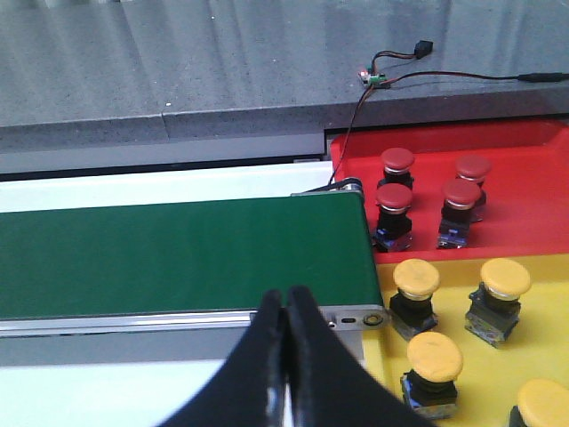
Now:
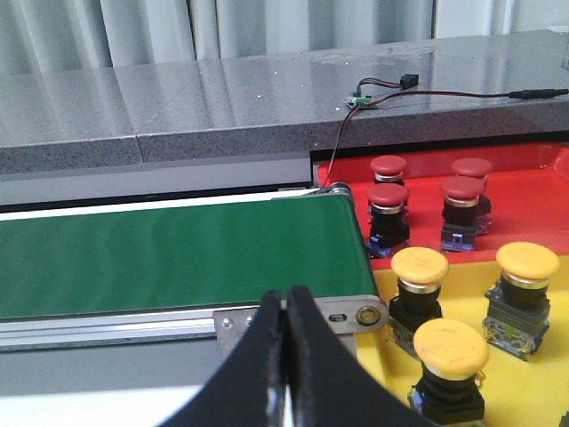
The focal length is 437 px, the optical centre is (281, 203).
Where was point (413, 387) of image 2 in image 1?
[405, 374]
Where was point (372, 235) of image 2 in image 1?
[378, 228]
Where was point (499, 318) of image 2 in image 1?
[478, 314]
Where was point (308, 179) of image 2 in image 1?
[322, 151]
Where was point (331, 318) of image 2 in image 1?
[343, 320]
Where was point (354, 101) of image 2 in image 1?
[368, 80]
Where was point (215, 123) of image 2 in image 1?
[235, 99]
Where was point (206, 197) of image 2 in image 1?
[227, 167]
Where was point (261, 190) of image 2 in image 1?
[278, 161]
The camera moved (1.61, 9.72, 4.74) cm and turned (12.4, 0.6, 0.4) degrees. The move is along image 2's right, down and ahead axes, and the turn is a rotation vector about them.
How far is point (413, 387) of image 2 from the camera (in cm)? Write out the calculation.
Same point in image 1: (405, 374)
Lens distortion: small
Without the rotation = (405, 374) rotated by (-12.4, -0.6, -0.4) degrees = (416, 493)
Disparity in y = 493 - 387 = 106 px
Pixels from centre = 493 - 203 = 290 px
Depth = (focal length * move down - pixels from centre * move ahead) / disparity = (437 * 9.72 - 290 * 4.74) / 106 = (4247.64 - 1374.6) / 106 = 2873.04 / 106 = 27.1 cm
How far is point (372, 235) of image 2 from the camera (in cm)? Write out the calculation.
Same point in image 1: (378, 228)
Lens distortion: small
Without the rotation = (378, 228) rotated by (-12.4, -0.6, -0.4) degrees = (377, 325)
Disparity in y = 325 - 235 = 90 px
Pixels from centre = 325 - 203 = 122 px
Depth = (focal length * move down - pixels from centre * move ahead) / disparity = (437 * 9.72 - 122 * 4.74) / 90 = (4247.64 - 578.28) / 90 = 3669.36 / 90 = 40.8 cm
